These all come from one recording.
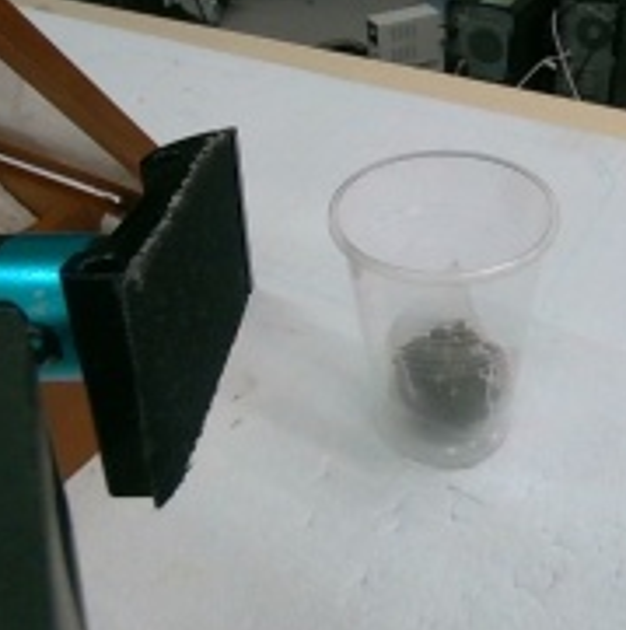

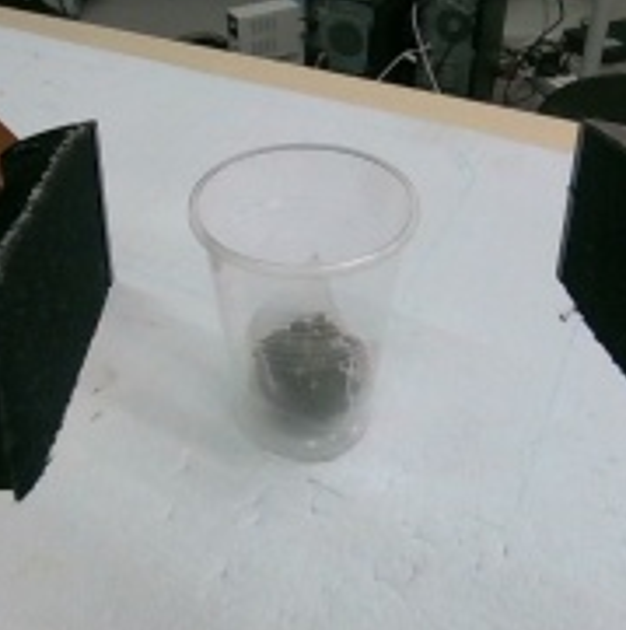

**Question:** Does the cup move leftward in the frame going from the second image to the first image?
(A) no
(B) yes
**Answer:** (A)

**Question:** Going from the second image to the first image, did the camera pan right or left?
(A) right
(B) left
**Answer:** (B)

